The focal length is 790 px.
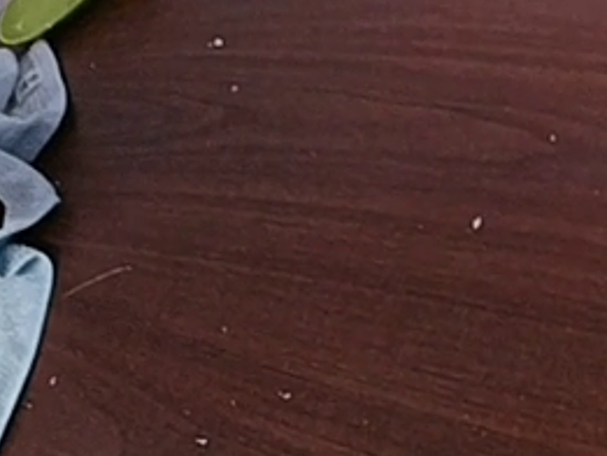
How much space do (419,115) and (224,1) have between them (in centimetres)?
21.6

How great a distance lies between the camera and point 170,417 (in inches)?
14.63

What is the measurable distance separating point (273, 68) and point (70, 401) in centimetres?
22.2

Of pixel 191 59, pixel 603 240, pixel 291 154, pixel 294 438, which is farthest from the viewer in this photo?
pixel 191 59

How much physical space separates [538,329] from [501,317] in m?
0.017

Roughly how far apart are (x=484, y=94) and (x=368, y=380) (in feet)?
0.503

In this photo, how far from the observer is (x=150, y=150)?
0.491 m

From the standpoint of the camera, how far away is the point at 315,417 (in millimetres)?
331

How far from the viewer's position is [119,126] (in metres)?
0.522

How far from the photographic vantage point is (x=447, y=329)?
12.64 inches

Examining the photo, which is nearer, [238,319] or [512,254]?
[512,254]

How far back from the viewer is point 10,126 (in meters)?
0.542

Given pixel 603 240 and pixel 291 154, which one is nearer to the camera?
pixel 603 240

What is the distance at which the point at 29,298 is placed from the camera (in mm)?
472

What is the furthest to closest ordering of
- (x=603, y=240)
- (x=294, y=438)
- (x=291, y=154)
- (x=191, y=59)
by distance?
(x=191, y=59) > (x=291, y=154) > (x=294, y=438) > (x=603, y=240)

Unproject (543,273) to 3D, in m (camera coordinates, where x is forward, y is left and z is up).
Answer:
(0.312, -0.098, -0.018)

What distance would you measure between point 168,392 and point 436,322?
14.0 centimetres

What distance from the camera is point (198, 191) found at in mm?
445

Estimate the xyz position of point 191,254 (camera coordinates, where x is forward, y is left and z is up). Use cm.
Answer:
(42.1, 6.0, -1.3)

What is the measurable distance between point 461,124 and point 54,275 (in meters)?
0.263

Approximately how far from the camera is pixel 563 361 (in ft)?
0.943

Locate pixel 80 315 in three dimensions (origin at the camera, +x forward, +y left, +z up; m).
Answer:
(0.444, 0.130, -0.047)

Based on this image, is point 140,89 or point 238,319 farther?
point 140,89
